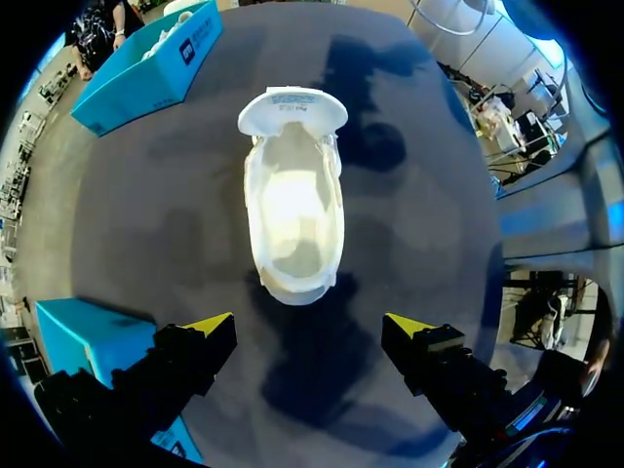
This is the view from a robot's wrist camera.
<question>What's the z-distance of the spot at (x=430, y=120) from the camera? Reply in plain English.</question>
<answer>Approximately 309 mm.</answer>
<question>Find the depth of the spot at (x=287, y=279). Reply in plain English.</question>
<answer>143 mm or so.</answer>
<question>which one is more distant the spot at (x=486, y=206) or the spot at (x=146, y=214)
Reply in plain English.</question>
<answer>The spot at (x=486, y=206) is farther.</answer>
<question>Is it more than 500 mm from the camera to the spot at (x=317, y=368)? Yes or no?</question>
<answer>no</answer>
<question>The spot at (x=214, y=243) is how far from the camera? Reply in plain English.</question>
<answer>The spot at (x=214, y=243) sits about 258 mm away.</answer>
<question>What's the distance from my viewpoint to the spot at (x=437, y=298)? Reply in plain English.</question>
<answer>It's about 267 mm away.</answer>
